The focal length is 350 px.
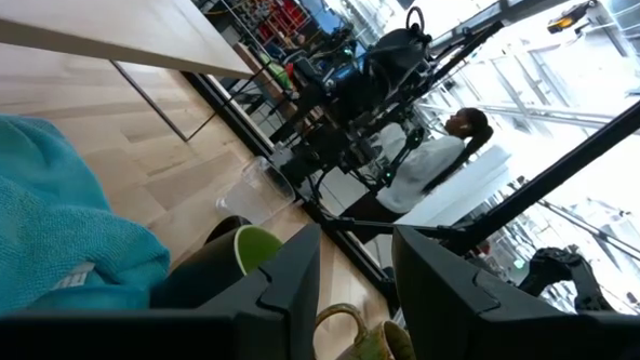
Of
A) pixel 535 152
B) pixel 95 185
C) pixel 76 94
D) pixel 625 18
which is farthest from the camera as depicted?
pixel 535 152

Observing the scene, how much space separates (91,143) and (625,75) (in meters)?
3.899

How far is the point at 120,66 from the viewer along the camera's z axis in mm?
519

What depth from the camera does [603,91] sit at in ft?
10.511

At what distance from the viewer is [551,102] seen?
3870 millimetres

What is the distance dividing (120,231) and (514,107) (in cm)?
492.0

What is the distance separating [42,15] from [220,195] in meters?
0.363

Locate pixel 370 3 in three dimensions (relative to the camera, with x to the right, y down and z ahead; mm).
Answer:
(659, -2303, 4543)

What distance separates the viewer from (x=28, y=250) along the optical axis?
0.671 feet

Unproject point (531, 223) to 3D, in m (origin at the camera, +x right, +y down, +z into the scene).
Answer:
(2.691, 0.551, 4.348)

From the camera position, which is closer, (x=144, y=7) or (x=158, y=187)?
(x=144, y=7)

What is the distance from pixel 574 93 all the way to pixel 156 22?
4391 mm

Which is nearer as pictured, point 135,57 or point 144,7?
point 135,57

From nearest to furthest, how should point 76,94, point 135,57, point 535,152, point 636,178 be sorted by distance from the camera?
point 135,57 → point 76,94 → point 636,178 → point 535,152

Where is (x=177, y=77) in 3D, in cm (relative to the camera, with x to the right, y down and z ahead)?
(-27.9, -20.2, 69.4)

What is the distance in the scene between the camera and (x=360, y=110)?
1.755ft

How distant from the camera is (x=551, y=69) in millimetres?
3636

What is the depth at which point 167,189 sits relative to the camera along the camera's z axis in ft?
1.362

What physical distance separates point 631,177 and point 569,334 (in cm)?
448.6

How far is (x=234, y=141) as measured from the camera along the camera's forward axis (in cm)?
71.3

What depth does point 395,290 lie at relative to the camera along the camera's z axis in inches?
32.49

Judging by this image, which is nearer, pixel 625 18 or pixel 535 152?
pixel 625 18

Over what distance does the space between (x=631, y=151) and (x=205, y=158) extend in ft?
13.187
